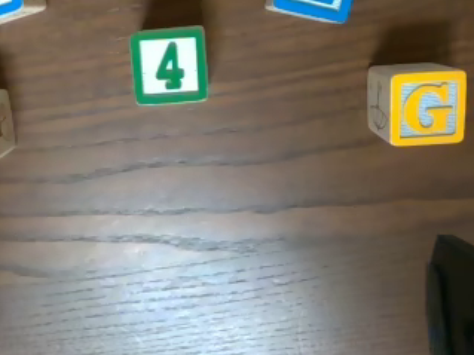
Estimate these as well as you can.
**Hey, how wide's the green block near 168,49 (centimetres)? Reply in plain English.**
Around 3.0 cm, I'd say.

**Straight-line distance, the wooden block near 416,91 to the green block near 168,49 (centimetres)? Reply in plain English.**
Around 10.1 cm, point to point.

